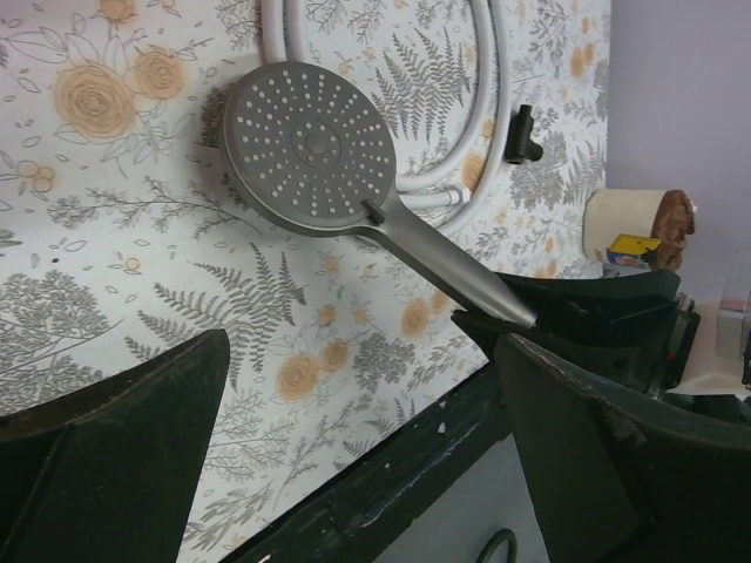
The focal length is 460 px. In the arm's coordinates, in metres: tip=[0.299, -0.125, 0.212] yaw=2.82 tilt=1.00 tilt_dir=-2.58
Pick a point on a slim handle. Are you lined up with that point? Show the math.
Slim handle: at (405, 235)
Spot straight below the gripper: (145, 276)
Gap right in the image ≈ 0.131 m
Gap up in the image ≈ 0.026 m
Image right, in the arm's axes = (cos(yaw), sin(yaw)) = (cos(2.82), sin(2.82)) = (-0.949, 0.316)
Image up, in the arm's axes = (-sin(yaw), cos(yaw)) = (-0.316, -0.949)
Move = gap right × image right + gap up × image up = 0.131 × (-0.949, 0.316) + 0.026 × (-0.316, -0.949) = (-0.133, 0.017) m
Target = tip + move = (0.299, -0.125) + (-0.133, 0.017) = (0.166, -0.108) m
Distance to move = √((-0.133)² + 0.017²) = 0.134 m
Lined up (within 0.02 m)? 0.134 ≥ 0.02, so no
